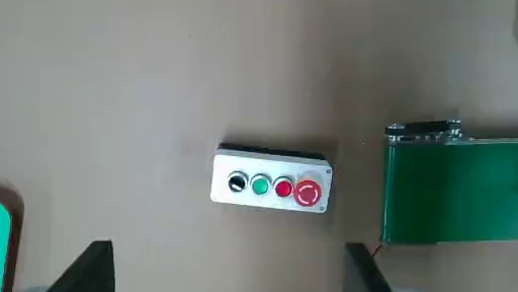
**Which is larger in real life: the control box at column 285, row 180 or the red button at column 308, row 192?
[a] the red button
[b] the control box**
b

**From the red button at column 308, row 192, in which camera directions and by how much does the control box at column 285, row 180 lie? Left/right, up/down, forward/back please.
[a] 3.0 cm to the left, 1.4 cm up, 0.8 cm forward
[b] 3.0 cm to the right, 1.4 cm up, 0.8 cm forward**
a

